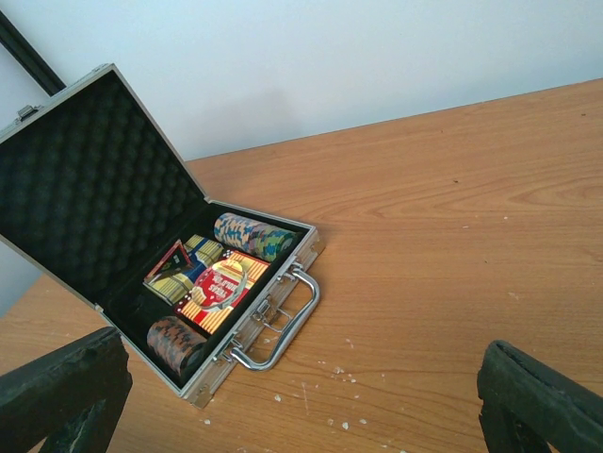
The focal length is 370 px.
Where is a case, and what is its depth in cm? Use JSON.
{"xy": [99, 195], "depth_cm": 43.4}
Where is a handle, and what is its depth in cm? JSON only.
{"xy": [289, 330], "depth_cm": 34.3}
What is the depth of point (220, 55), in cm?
58.8
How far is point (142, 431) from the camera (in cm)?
33.9
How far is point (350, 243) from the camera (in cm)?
40.1
